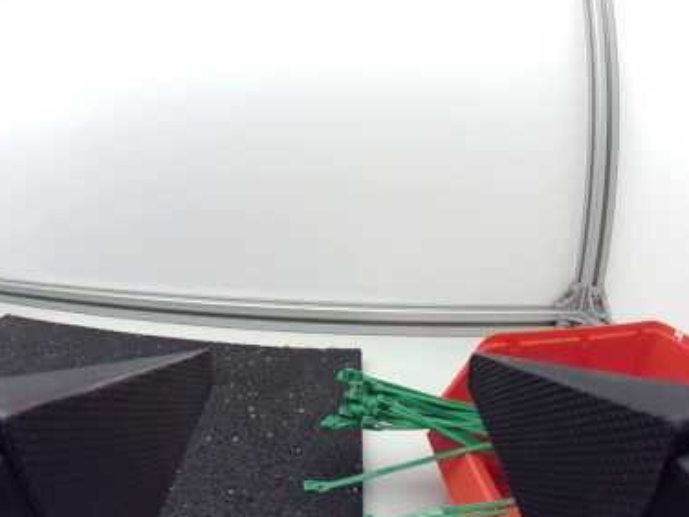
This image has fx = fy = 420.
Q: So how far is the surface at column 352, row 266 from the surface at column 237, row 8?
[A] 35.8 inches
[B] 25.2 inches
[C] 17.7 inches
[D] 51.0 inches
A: [C]
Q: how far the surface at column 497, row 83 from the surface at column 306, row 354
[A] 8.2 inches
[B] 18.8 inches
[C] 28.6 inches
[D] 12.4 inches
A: [B]
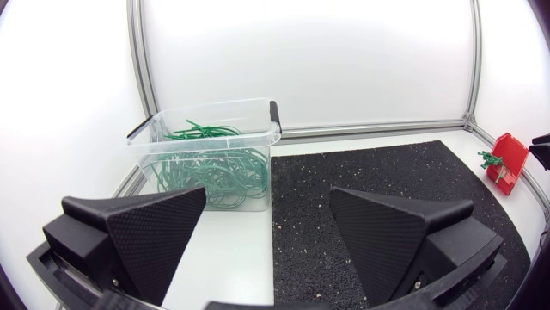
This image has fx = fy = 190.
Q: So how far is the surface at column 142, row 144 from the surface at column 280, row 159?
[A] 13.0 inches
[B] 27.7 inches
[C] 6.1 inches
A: [A]
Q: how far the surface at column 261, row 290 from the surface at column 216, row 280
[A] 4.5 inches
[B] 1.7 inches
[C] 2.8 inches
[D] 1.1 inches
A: [C]
